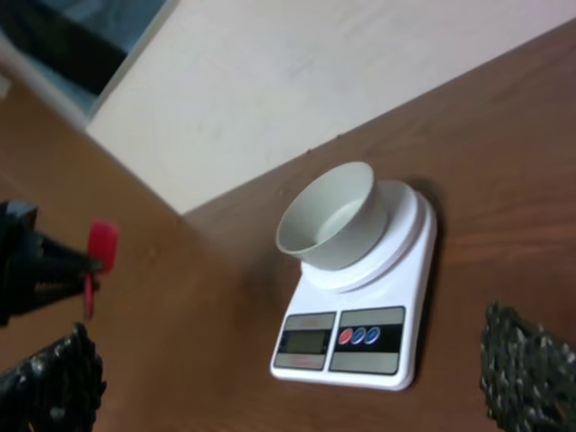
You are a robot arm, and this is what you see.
How long would a straight line from the spot at pixel (x=269, y=39) to the spot at pixel (x=361, y=352) be?
A) 4.7 in
B) 20.7 in
C) 43.6 in
D) 9.8 in
Answer:
B
Which of the spot at pixel (x=444, y=414) and the spot at pixel (x=269, y=39) is at the front, depth-wise?
A) the spot at pixel (x=269, y=39)
B) the spot at pixel (x=444, y=414)
Answer:
B
From the spot at pixel (x=9, y=209), how far is the spot at pixel (x=97, y=165)?
A) 6.9 in
B) 13.7 in
C) 3.4 in
D) 27.3 in
Answer:
D
distance from camera to the spot at pixel (x=9, y=209)?
A) 3.1 in
B) 6.8 in
C) 31.9 in
D) 14.7 in
Answer:
D
The spot at pixel (x=298, y=107): more than 40 in from the lens or not?
A) No
B) Yes
Answer:
A
Tell me how far it is between the spot at pixel (x=423, y=226) and the spot at pixel (x=298, y=107).
A) 16.9 in
B) 25.0 in
Answer:
A
Give me the range from the camera to the spot at pixel (x=361, y=352).
A) 7.4 in
B) 12.2 in
Answer:
B
Depth to the spot at pixel (x=97, y=165), please.
A) 39.9 in
B) 27.2 in
Answer:
A
